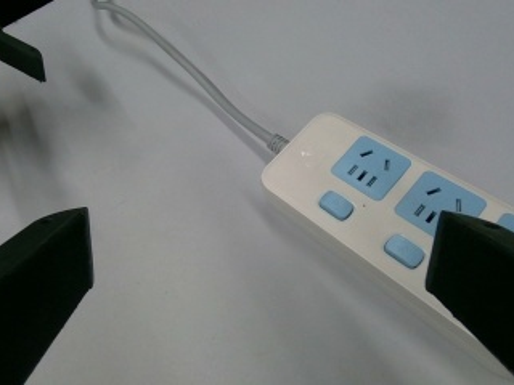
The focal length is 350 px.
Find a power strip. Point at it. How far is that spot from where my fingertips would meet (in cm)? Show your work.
Where the fingertips would meet: pixel (250, 212), depth ≈ 11.2 cm
Power strip: pixel (367, 196), depth ≈ 19.8 cm
Forward = object depth - fingertip depth = 19.8 - 11.2 = 8.6 cm
Right of the fingertips ≈ 7.3 cm
Down from the fingertips ≈ -0.4 cm
Distance = sqrt(forward^2 + right^2 + down^2) = sqrt(8.6^2 + 7.3^2 + (-0.4)^2) = 11.3 cm
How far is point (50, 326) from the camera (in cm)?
7.4
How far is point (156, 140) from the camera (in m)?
0.291
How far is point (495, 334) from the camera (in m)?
0.074
